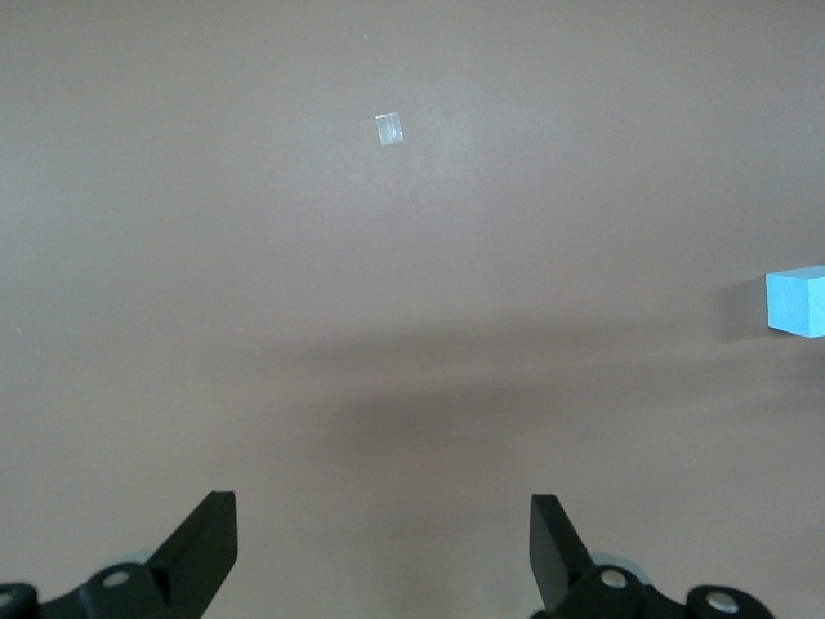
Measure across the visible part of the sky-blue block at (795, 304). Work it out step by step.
Physical size ≈ 6.6 cm
Edges: (795, 270), (795, 333)
Size in pixels = 333 − 270 = 63 px
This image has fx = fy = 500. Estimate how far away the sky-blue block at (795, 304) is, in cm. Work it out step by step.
Depth = focal length × physical size ÷ size in pixels = 500 × 6.6 ÷ 63 = 52.4 cm
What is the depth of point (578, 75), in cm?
50.3
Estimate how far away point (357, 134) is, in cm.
51.9
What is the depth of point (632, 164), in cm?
52.0
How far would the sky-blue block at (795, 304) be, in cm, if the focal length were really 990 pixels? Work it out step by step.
Depth = focal length × physical size ÷ size in pixels = 990 × 6.6 ÷ 63 = 103.7 cm
